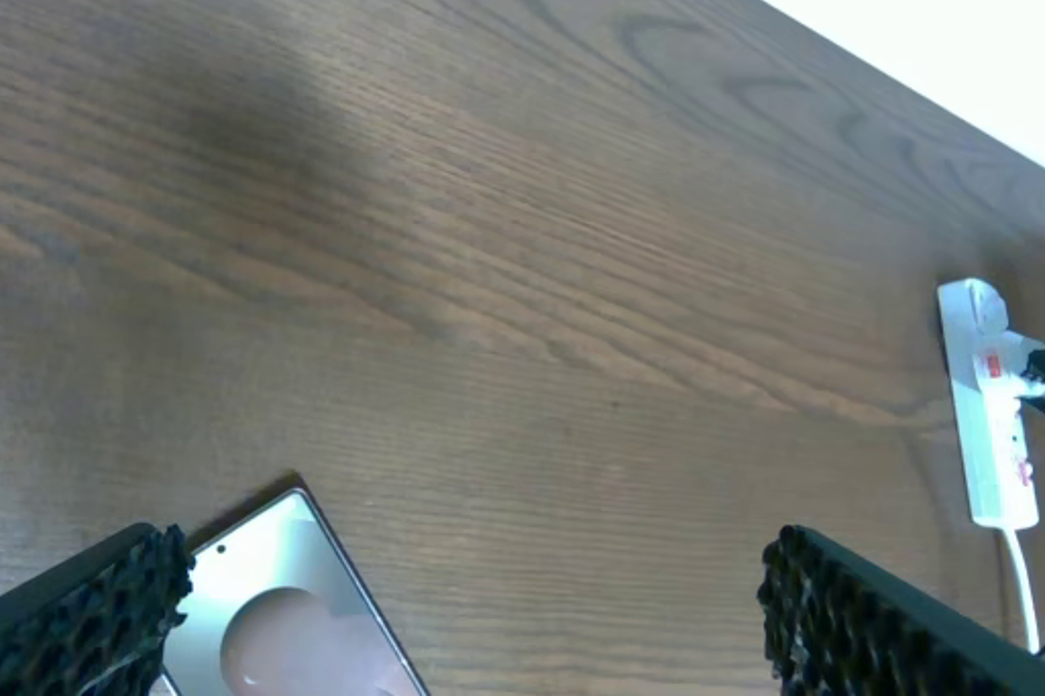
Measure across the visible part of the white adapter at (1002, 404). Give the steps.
Real size ≈ 20.2 cm
Edge pixels: (985, 282), (1021, 528)
Size in the image = √((1021 − 985)² + (528 − 282)²) = 249 px
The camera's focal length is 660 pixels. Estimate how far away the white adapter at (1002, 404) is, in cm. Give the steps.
Depth = focal length × real size / size in the image = 660 × 20.2 / 249 = 53.5 cm
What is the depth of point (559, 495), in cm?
35.0
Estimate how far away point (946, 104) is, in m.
0.67
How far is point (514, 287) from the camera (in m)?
0.37
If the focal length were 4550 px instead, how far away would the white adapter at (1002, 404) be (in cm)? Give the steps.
Depth = focal length × real size / size in the image = 4550 × 20.2 / 249 = 369.1 cm
